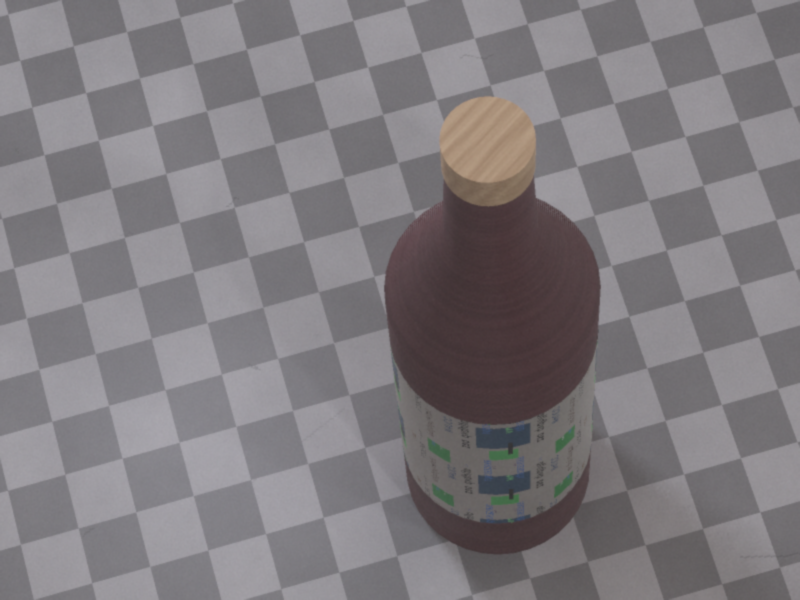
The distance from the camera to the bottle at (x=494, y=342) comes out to 91.0 centimeters.
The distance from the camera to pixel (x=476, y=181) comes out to 82.9 centimeters.
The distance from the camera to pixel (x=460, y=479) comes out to 101.9 centimeters.
